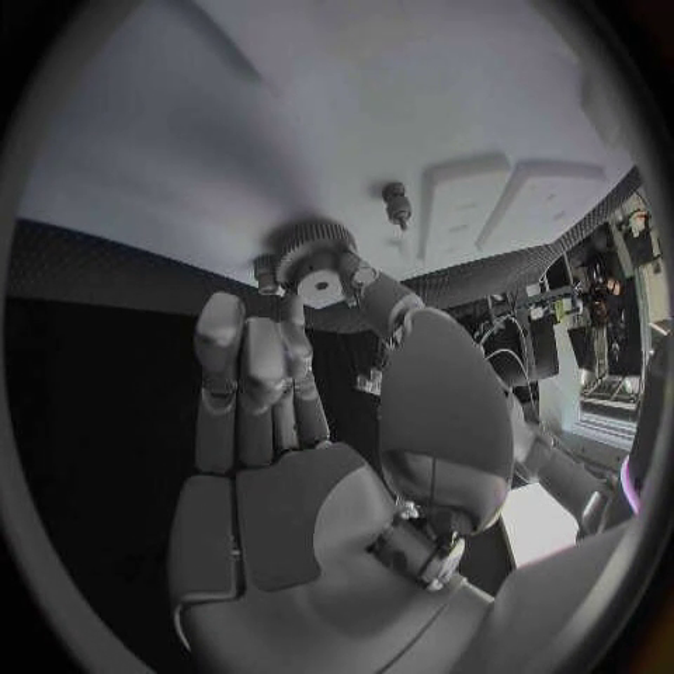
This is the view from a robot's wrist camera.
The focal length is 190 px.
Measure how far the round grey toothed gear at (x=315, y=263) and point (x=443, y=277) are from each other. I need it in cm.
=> 23.7 cm
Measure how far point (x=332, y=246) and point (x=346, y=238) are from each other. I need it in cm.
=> 1.0 cm
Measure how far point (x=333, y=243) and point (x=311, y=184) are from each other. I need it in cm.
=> 3.4 cm
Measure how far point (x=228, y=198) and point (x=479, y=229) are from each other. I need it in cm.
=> 18.6 cm
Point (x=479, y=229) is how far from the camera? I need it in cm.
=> 12.4 cm
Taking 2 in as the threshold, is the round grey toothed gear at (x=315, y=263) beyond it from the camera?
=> yes
